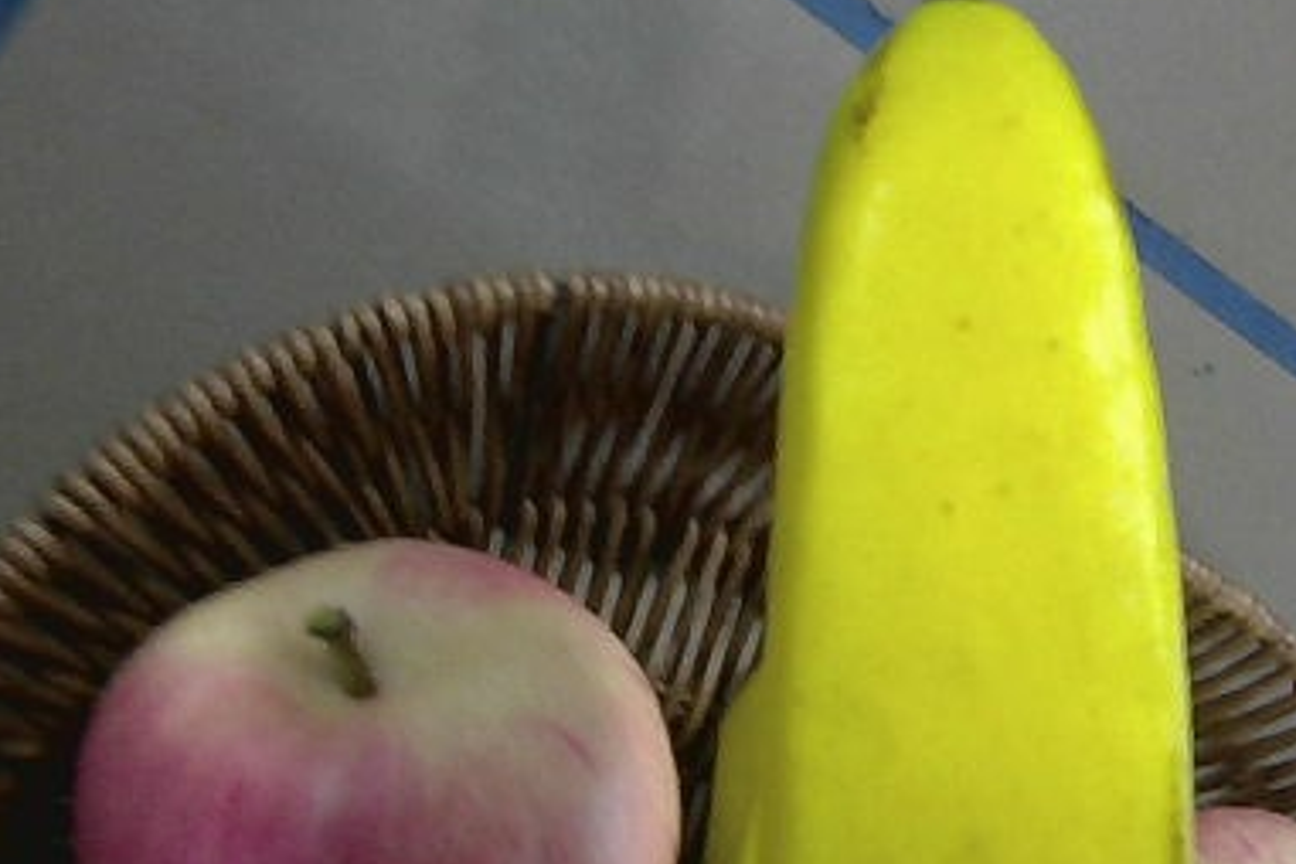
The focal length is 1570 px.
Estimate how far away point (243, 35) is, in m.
0.271
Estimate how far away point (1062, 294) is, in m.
0.122
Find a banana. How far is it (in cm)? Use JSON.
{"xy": [947, 855], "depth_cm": 10.8}
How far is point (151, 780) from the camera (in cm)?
19.5
